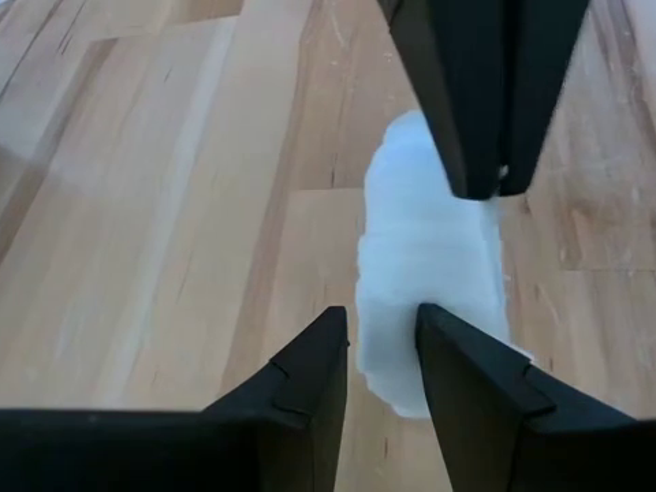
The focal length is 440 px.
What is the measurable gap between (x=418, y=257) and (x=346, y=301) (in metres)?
0.04

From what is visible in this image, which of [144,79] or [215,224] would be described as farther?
[144,79]

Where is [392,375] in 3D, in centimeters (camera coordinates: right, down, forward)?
(1.6, 3.2, 10.9)

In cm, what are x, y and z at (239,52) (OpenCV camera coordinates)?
(-4.2, -9.2, 21.0)

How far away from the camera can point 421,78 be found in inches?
2.94

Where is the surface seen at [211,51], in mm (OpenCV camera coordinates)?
(-57, -95, 215)

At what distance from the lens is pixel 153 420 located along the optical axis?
1.40 inches

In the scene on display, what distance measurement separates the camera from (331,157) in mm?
168

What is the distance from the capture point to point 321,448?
6.6cm

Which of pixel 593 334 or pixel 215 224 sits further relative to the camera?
pixel 215 224

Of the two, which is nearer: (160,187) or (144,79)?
(160,187)

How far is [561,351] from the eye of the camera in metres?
0.12

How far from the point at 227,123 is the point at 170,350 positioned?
9.8 cm

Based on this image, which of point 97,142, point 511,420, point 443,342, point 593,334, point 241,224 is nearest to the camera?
point 511,420

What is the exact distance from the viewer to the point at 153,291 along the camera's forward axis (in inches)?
6.18

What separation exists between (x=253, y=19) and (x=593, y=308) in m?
0.20

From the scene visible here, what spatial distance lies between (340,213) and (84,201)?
11.2cm

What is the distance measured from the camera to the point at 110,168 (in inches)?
7.54

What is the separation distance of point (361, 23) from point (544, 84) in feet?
0.51

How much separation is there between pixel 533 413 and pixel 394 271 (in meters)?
0.06

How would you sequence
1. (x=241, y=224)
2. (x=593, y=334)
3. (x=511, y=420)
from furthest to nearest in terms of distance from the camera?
(x=241, y=224), (x=593, y=334), (x=511, y=420)

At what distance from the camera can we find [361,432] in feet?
0.40

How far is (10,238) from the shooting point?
7.26 inches
